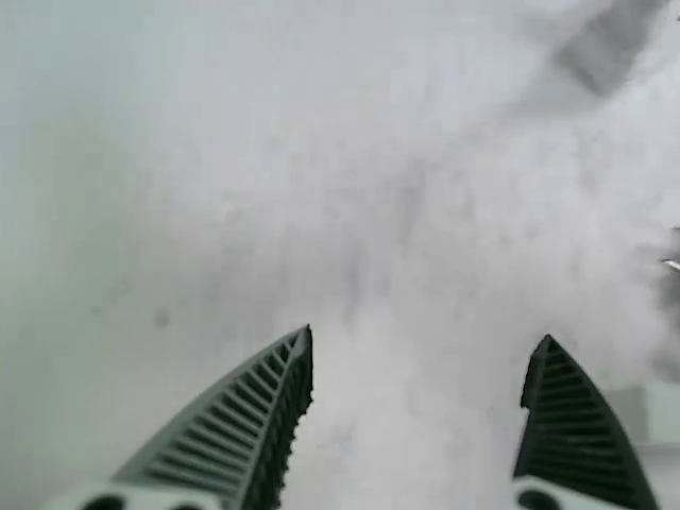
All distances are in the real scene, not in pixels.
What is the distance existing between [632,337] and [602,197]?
5.5 cm

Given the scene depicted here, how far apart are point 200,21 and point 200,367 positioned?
151 mm

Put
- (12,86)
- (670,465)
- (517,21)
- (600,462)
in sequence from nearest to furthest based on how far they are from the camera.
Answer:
1. (600,462)
2. (670,465)
3. (517,21)
4. (12,86)

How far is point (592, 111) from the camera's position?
0.193 meters

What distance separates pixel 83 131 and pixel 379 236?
0.140m

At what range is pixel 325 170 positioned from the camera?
7.91 inches

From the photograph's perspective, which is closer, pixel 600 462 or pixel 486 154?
pixel 600 462

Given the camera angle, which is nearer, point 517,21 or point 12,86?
point 517,21

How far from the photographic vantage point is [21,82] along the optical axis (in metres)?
0.221

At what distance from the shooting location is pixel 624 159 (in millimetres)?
190

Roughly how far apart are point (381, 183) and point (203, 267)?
0.082 meters

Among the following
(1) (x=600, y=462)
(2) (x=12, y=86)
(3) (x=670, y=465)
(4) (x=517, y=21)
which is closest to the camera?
(1) (x=600, y=462)

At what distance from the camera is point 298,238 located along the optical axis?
0.198 m

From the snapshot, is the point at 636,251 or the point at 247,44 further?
the point at 247,44

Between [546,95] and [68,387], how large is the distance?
0.229 meters

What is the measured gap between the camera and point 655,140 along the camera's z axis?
189 millimetres

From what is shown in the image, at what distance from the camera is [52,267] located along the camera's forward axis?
0.678 feet

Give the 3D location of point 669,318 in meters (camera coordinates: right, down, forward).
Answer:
(0.124, 0.023, 0.181)

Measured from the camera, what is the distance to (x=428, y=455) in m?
0.182

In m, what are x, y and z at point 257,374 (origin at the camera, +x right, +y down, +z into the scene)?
(-0.018, 0.026, 0.107)

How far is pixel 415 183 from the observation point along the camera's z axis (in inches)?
7.73

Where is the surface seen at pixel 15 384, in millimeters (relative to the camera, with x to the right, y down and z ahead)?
(-136, 53, 201)

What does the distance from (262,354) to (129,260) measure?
0.392 feet
